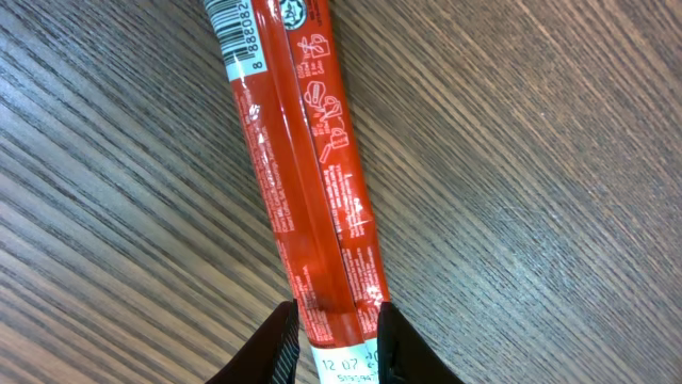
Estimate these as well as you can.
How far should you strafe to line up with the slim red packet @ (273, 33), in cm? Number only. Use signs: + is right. -1.6
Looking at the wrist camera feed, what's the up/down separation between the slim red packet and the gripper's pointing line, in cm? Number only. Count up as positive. +7.1
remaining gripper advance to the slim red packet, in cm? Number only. 2.3
